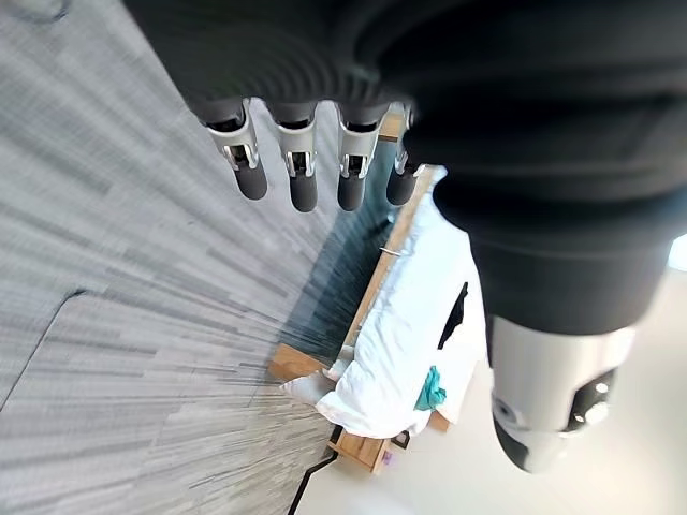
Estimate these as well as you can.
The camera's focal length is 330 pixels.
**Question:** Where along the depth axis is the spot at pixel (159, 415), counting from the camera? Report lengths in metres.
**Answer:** Roughly 0.977 metres.

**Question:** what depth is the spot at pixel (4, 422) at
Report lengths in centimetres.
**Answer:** Roughly 64.7 centimetres.

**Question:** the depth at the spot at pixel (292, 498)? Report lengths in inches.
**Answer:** Roughly 83.4 inches.

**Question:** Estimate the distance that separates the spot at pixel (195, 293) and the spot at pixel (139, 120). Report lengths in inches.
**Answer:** Roughly 17.7 inches.

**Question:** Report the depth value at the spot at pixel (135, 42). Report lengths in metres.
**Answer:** Roughly 0.637 metres.

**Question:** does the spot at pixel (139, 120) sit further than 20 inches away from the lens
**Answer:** Yep.

